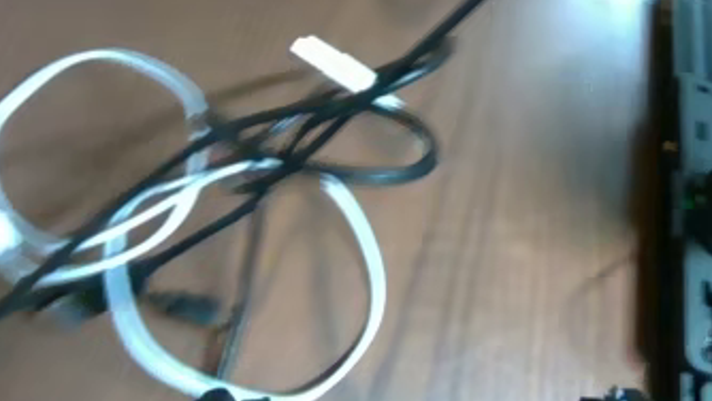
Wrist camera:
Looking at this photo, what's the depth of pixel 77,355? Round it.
29 cm

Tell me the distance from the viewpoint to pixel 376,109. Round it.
38 cm

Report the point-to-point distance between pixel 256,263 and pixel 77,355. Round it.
8 cm

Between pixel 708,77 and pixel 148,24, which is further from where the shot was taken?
pixel 708,77

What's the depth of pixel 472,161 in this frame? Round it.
39 cm

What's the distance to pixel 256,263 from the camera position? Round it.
33 cm

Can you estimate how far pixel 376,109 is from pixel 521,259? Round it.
11 cm

